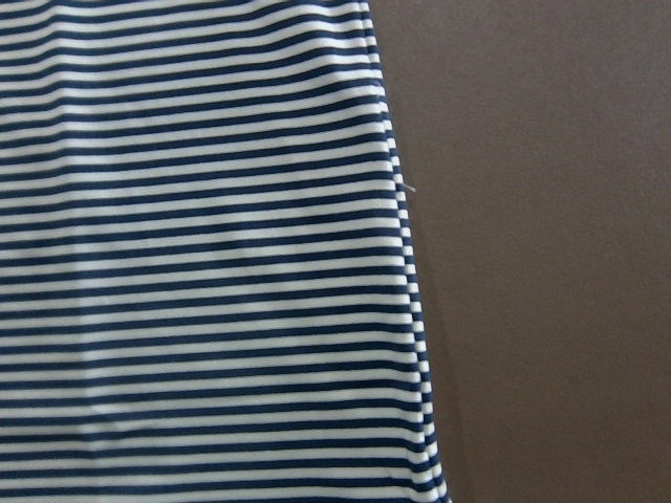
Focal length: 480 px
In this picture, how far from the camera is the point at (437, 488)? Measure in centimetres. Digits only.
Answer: 15.5
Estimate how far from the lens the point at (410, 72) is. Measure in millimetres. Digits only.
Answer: 173
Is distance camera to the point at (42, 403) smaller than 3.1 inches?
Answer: no
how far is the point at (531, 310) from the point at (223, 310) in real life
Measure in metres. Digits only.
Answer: 0.104
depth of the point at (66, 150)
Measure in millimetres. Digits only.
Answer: 173
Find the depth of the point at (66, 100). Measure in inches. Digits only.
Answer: 6.9
